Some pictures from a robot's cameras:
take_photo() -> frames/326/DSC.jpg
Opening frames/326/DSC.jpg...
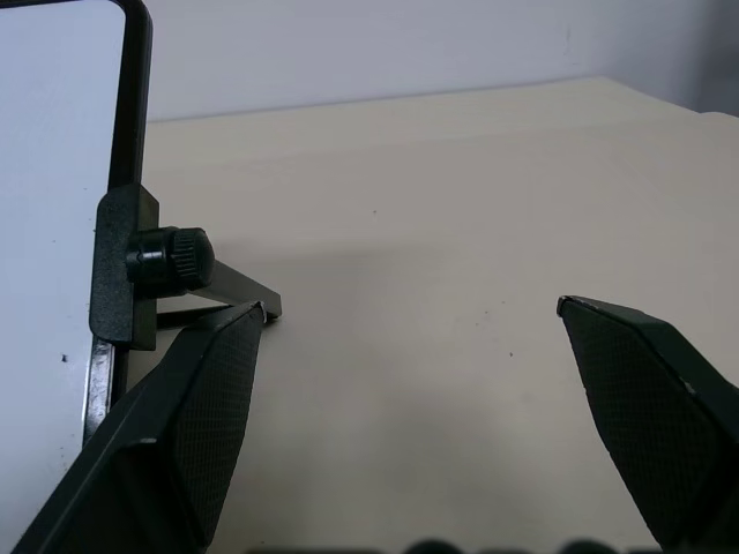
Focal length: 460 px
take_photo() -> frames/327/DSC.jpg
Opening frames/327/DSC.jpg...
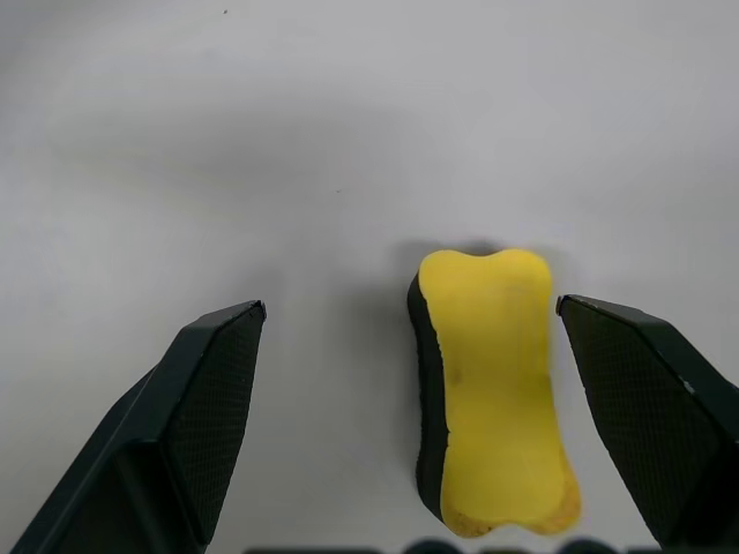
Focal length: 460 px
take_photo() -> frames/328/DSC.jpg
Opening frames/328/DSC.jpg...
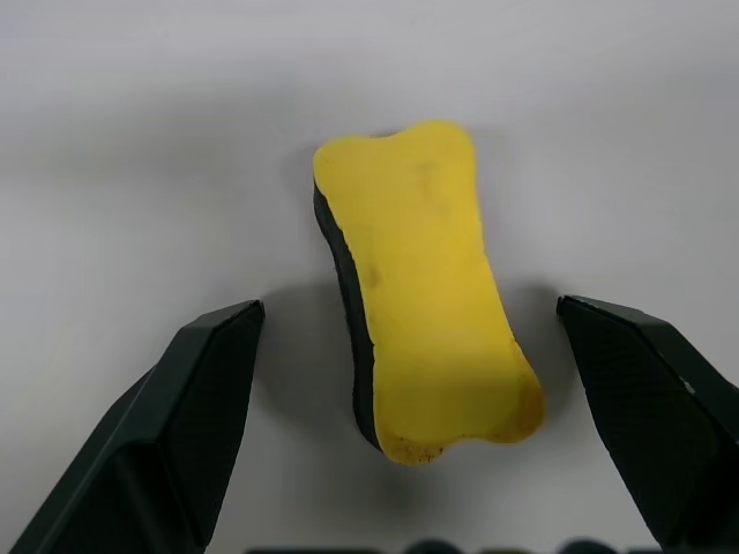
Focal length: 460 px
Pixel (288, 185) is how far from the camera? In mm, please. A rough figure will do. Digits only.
116
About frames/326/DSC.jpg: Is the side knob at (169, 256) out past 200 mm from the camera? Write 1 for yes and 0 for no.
0
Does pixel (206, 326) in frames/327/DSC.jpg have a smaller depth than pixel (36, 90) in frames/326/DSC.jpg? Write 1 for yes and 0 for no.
1
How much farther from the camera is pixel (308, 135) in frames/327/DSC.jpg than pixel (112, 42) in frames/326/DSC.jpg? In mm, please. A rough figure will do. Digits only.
30
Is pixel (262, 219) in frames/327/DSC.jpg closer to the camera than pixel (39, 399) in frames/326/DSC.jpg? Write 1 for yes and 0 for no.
0
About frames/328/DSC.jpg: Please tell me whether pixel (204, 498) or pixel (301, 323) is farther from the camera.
pixel (301, 323)
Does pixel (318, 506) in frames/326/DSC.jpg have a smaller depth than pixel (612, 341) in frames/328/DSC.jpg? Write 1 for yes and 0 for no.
0
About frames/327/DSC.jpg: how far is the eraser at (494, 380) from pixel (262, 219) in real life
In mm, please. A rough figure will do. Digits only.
83
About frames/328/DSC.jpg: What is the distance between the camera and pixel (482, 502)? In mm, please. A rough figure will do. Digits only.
99
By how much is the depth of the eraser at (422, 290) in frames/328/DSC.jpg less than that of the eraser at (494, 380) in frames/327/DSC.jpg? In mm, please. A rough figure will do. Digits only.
22
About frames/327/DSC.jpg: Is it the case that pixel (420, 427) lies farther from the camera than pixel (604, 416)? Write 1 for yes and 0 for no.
1
